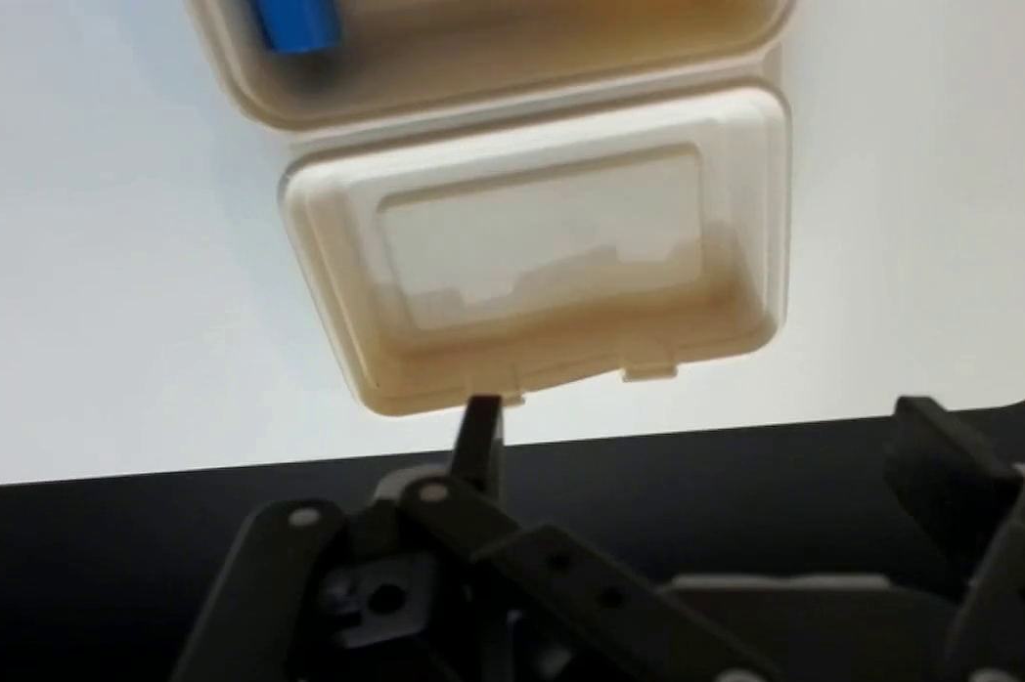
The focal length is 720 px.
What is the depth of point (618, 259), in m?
0.39
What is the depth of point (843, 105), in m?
0.36
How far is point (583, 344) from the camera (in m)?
0.40
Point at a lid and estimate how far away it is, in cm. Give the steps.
Location: (547, 252)
Opposite edges: (314, 295), (787, 216)
Size in the image = √((787 − 314)² + (295 − 216)²) = 480 px
True size ≈ 23.0 cm
Distance = focal length × true size ÷ size in the image = 720 × 23.0 ÷ 480 = 34.5 cm
